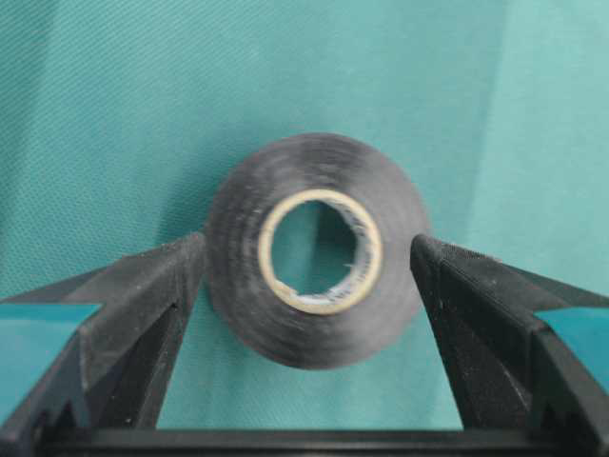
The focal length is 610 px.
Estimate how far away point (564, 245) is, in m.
0.215
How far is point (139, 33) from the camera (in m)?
0.188
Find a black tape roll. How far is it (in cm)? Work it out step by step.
Pixel: (299, 166)
Endpoints: (317, 133), (317, 367)
Size in the image = 367 − 133 = 234 px
Actual size ≈ 7.1 cm
Distance from the camera = focal length × actual size / size in the image = 610 × 7.1 / 234 = 18.5 cm
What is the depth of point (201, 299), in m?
0.193
